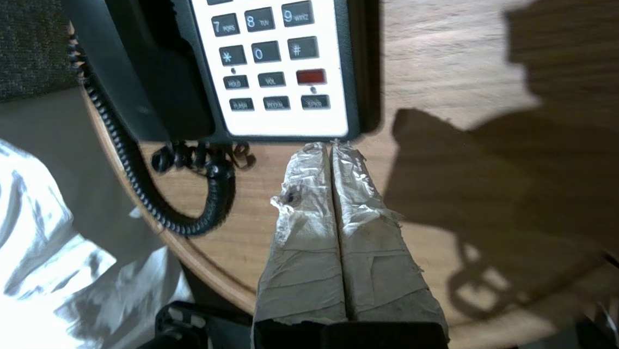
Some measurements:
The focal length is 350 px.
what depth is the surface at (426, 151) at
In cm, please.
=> 18.9 centimetres.
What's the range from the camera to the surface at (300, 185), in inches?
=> 3.8 inches.
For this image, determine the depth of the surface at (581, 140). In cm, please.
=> 15.7 centimetres.
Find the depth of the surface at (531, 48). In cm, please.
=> 15.3 centimetres.
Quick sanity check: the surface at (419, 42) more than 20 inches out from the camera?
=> No.
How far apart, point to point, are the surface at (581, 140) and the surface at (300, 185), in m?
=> 0.138 metres.
